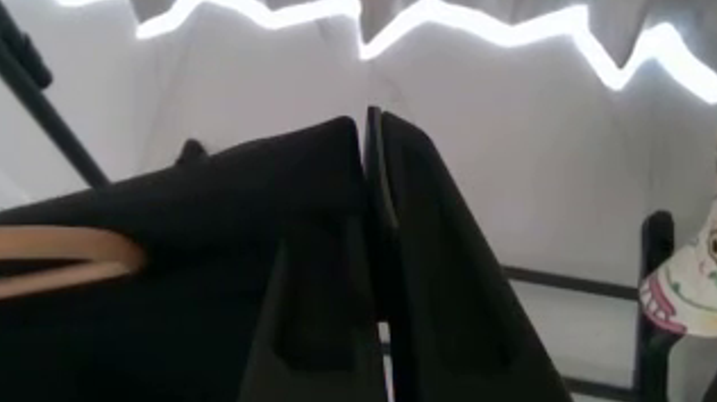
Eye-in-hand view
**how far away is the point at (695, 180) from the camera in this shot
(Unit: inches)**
44.1in

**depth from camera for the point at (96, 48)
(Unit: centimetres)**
131.4cm

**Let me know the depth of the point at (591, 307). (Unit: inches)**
42.2in

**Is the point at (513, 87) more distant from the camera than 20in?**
yes

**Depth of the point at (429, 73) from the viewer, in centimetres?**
124.8cm

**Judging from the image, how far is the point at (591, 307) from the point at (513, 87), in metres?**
0.378m

